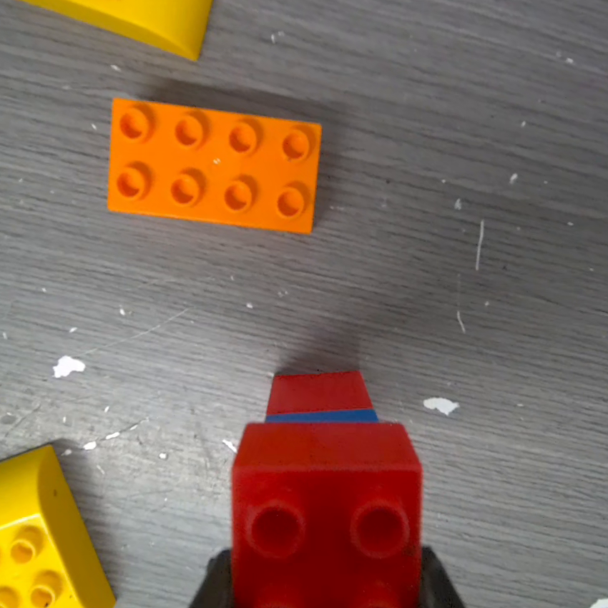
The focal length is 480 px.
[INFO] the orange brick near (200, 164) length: 6.1 centimeters
